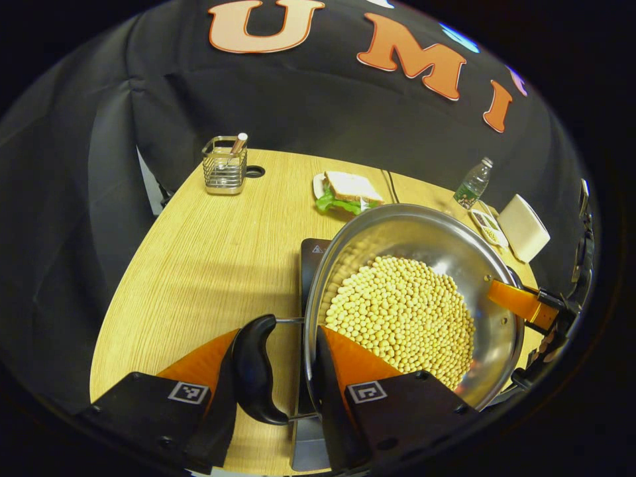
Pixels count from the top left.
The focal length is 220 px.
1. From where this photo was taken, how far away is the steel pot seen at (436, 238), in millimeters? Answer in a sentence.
The steel pot seen at (436, 238) sits 248 mm from the camera.
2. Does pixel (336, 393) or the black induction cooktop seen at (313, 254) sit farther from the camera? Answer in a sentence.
In terms of distance to the camera, between pixel (336, 393) and the black induction cooktop seen at (313, 254) the larger belongs to the black induction cooktop seen at (313, 254).
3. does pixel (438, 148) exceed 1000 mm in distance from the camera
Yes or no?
no
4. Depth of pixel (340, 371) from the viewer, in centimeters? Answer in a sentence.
The distance between the lens and pixel (340, 371) is 8.5 cm.
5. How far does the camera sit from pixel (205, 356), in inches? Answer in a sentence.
Pixel (205, 356) has a depth from the camera of 3.4 in.
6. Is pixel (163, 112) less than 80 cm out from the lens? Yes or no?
yes
